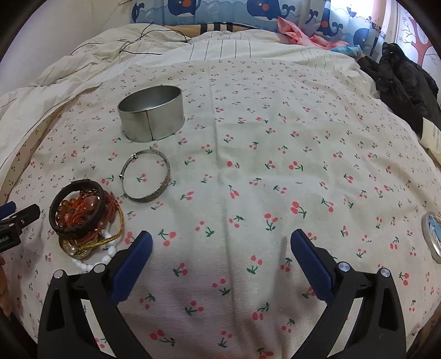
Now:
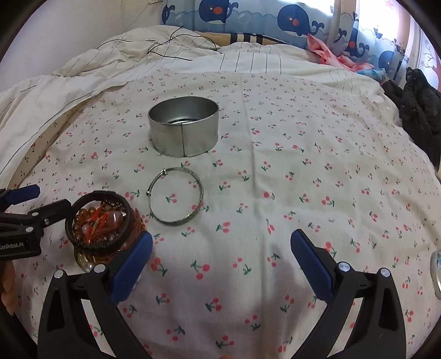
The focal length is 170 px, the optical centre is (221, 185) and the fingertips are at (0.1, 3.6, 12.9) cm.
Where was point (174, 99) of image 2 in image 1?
[141, 90]
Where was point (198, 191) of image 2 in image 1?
[166, 168]
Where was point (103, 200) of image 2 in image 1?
[81, 190]
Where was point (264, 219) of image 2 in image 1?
[227, 185]
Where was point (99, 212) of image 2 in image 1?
[79, 201]
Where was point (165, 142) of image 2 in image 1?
[136, 131]
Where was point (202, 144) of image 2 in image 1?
[170, 128]
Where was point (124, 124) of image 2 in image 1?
[99, 121]
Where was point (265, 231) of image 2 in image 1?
[228, 196]
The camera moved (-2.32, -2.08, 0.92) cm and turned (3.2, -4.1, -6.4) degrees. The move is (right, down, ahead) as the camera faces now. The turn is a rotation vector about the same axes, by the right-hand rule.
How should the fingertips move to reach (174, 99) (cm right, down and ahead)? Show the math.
Same point in image 1: (141, 90)
Lens distortion: too large to triangulate
Depth ~ 23.5 cm
Right of the camera ~ -7.4 cm
Down from the camera ~ -13.5 cm
From the fingertips = (right, down, depth) - fingertips = (-7.4, -13.5, 23.5) - (0.1, 3.6, 12.9) = (-7.5, -17.1, 10.6) cm
If I closed now, would that point be between the fingertips? no
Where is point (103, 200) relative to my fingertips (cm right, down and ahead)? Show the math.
Same point in image 1: (81, 190)
Lens distortion: too large to triangulate
Depth ~ 15.1 cm
Right of the camera ~ -12.7 cm
Down from the camera ~ 1.7 cm
From the fingertips = (right, down, depth) - fingertips = (-12.7, 1.7, 15.1) - (0.1, 3.6, 12.9) = (-12.8, -1.9, 2.2) cm
If I closed now, would that point be between the fingertips? no
